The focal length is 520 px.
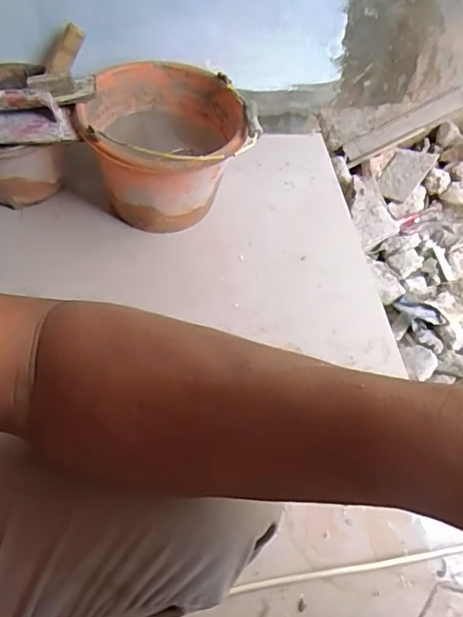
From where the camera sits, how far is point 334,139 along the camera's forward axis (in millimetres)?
1185

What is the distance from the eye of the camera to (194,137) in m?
0.946

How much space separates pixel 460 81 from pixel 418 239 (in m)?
0.363

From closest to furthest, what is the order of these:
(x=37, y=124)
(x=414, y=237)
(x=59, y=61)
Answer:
(x=37, y=124), (x=59, y=61), (x=414, y=237)

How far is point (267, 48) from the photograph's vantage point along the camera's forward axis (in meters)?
0.971

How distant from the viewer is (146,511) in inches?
10.78

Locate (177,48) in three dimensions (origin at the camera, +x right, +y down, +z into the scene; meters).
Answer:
(-0.104, -0.499, 0.963)

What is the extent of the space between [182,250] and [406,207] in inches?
19.75

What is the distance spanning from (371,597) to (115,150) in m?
0.671

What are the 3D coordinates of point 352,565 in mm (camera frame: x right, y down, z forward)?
(143, 306, 649)

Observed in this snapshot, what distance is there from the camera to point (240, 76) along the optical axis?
1012 millimetres

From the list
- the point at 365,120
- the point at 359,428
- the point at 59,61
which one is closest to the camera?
the point at 359,428

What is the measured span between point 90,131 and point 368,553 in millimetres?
684

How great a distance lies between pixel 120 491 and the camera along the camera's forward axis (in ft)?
0.887

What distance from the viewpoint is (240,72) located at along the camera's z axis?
1.007 meters

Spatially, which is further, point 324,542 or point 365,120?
point 365,120

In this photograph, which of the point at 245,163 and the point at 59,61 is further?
the point at 245,163

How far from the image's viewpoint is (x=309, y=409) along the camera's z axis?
0.169m

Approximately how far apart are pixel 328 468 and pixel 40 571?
0.714ft

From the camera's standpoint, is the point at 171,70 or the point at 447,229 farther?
the point at 447,229

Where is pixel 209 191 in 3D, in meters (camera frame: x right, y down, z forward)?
(-0.038, -0.204, 0.892)

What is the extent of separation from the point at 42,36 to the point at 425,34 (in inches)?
30.23

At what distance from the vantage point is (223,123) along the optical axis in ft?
3.019
